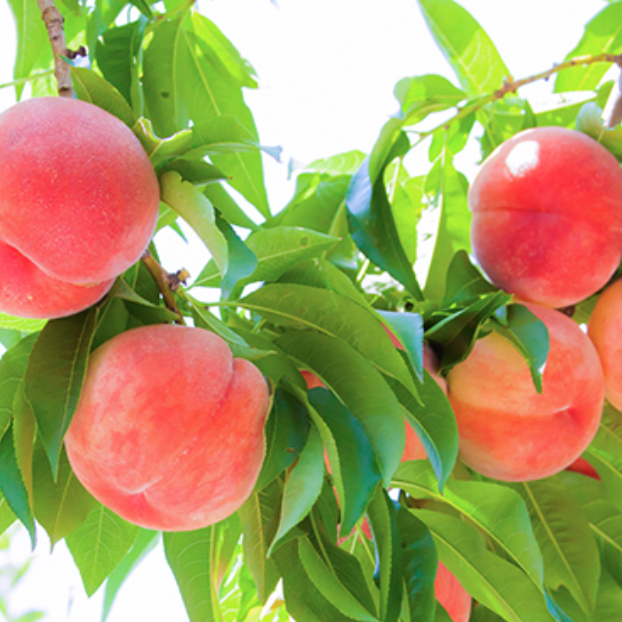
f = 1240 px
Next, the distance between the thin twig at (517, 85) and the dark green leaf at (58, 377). Estimated: 31.3cm.
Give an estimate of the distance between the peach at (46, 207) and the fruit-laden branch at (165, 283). Approximately 8.2cm.
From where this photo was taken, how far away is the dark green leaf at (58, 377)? Depth: 44.9cm.
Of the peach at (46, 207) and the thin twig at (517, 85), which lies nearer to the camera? The peach, by the look of it.
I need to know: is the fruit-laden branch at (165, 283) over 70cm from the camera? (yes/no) no
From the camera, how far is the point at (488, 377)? The camera is 55.5cm from the point at (488, 377).
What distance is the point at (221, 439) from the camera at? The camera is 44.4cm from the point at (221, 439).
